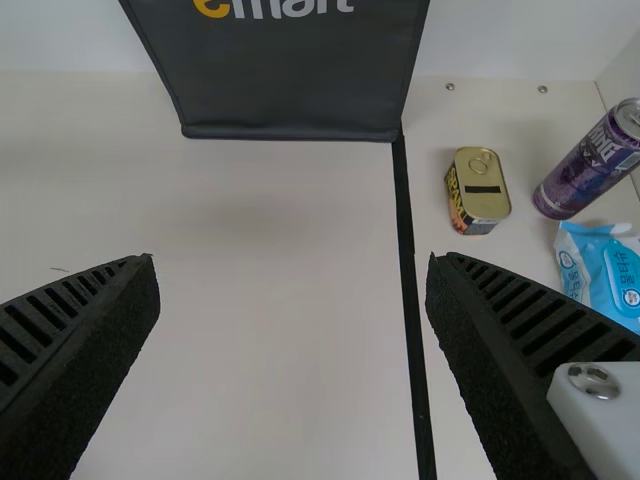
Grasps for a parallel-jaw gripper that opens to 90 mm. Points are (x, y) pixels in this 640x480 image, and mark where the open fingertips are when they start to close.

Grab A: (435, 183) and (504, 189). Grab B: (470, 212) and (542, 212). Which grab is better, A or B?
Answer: A

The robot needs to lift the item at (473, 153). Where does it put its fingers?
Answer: [[446, 225], [511, 214]]

